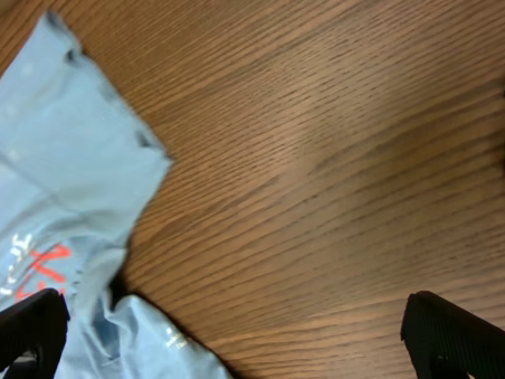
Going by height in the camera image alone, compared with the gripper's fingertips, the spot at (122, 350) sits lower.
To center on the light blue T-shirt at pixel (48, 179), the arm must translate left.
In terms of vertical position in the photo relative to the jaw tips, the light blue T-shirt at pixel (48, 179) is further up.
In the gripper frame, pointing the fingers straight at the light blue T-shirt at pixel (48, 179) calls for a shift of 195 millimetres left and 87 millimetres down.
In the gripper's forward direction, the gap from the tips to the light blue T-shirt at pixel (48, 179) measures 266 millimetres.
